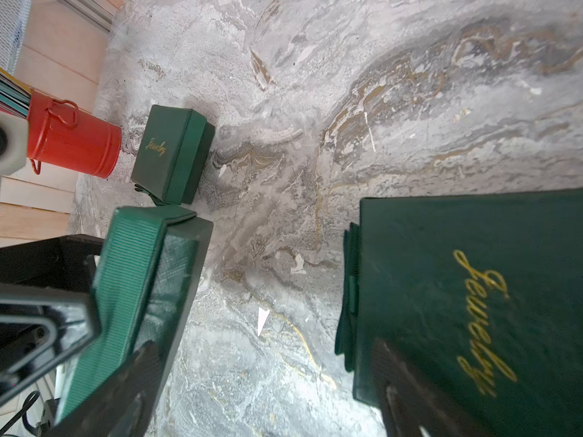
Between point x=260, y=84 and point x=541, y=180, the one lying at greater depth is point x=260, y=84.
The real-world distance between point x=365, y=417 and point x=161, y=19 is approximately fifty-two centimetres.
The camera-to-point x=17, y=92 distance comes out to twenty-eight centimetres.
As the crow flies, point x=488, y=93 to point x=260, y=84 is seventeen centimetres.
